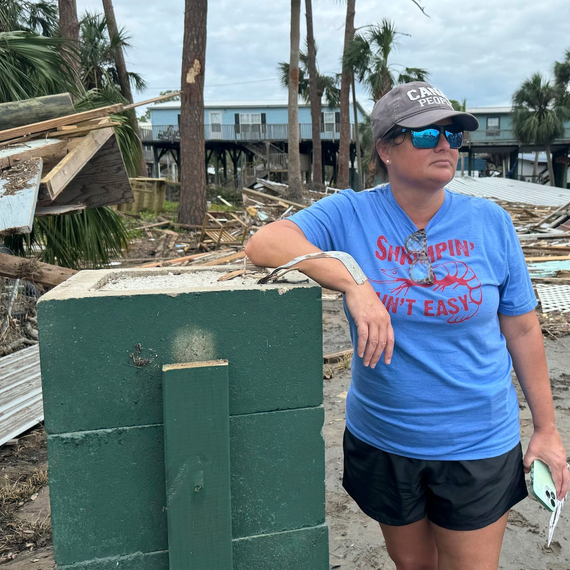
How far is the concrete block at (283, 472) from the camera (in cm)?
140.6
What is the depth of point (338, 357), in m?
6.402
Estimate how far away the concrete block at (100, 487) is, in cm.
128.5
